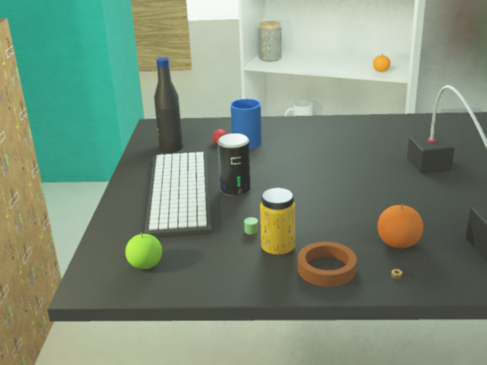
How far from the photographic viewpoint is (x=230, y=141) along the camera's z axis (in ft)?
4.34

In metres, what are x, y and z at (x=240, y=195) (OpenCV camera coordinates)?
(-0.007, 0.029, 1.363)

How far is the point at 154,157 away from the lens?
4.993ft

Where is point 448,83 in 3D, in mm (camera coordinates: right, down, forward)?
(845, -409, 2598)

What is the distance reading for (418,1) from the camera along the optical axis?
2.03m

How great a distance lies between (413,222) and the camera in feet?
3.69

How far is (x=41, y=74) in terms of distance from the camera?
2.62 metres

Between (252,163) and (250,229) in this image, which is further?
(252,163)

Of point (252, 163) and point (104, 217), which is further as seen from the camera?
point (252, 163)

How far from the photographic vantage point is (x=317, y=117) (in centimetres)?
174.6

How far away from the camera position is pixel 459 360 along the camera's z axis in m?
1.78

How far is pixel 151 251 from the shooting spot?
1.10 m

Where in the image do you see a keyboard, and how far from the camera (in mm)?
(179, 196), 1341 mm

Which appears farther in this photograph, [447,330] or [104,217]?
[447,330]

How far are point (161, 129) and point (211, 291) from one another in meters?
0.59

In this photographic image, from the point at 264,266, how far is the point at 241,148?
0.29 m

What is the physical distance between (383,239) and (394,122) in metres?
0.62

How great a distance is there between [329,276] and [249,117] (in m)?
0.59
